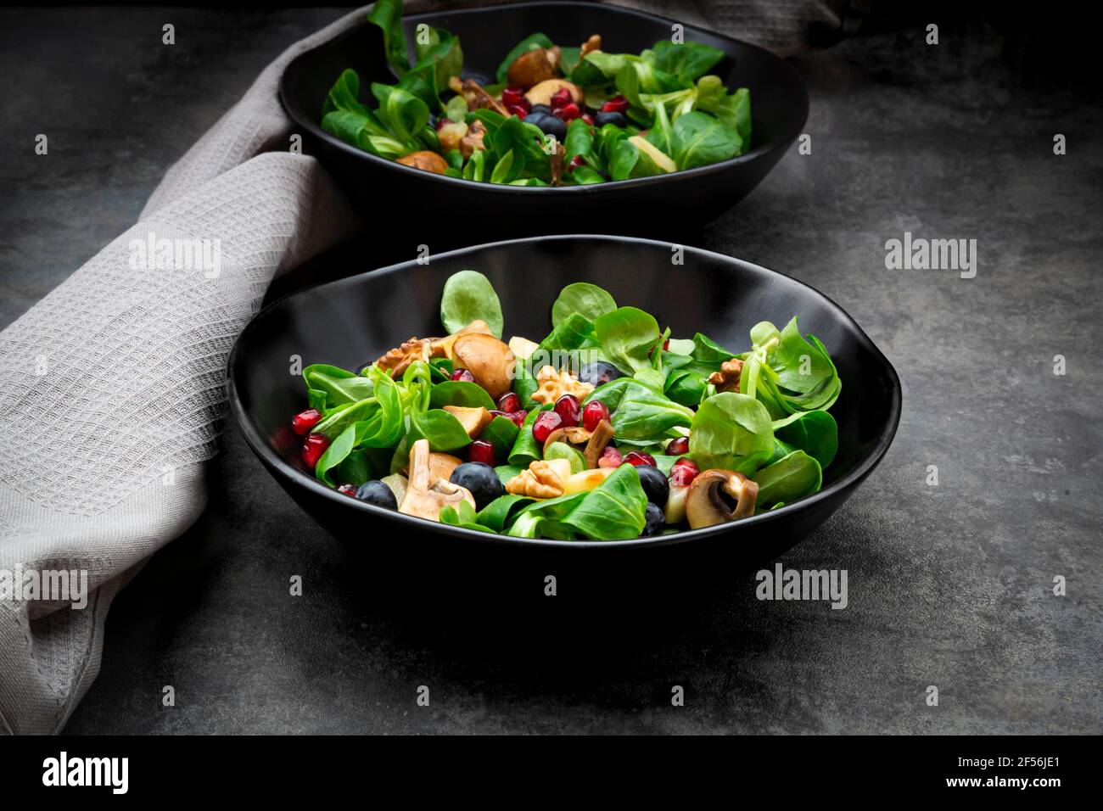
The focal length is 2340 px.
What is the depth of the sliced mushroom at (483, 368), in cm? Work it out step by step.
Endpoints: (457, 336), (511, 386)
True span ≈ 2.3 cm
Span in the image = √((511 - 457)² + (386 - 336)²) = 74 px
Depth = focal length · true span / span in the image = 2340 · 2.3 / 74 = 72.7 cm
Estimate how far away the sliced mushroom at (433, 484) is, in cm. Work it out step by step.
Endpoints: (425, 439), (425, 519)
True span ≈ 2.3 cm
Span in the image = 519 - 439 = 80 px
Depth = focal length · true span / span in the image = 2340 · 2.3 / 80 = 67.3 cm
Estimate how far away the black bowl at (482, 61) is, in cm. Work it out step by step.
Endpoints: (285, 114), (807, 104)
True span ≈ 19.2 cm
Span in the image = √((807 - 285)² + (114 - 104)²) = 522 px
Depth = focal length · true span / span in the image = 2340 · 19.2 / 522 = 86.1 cm
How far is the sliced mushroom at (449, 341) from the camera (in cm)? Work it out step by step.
Endpoints: (429, 355), (489, 327)
True span ≈ 2.1 cm
Span in the image = √((489 - 429)² + (355 - 327)²) = 66 px
Depth = focal length · true span / span in the image = 2340 · 2.1 / 66 = 74.5 cm
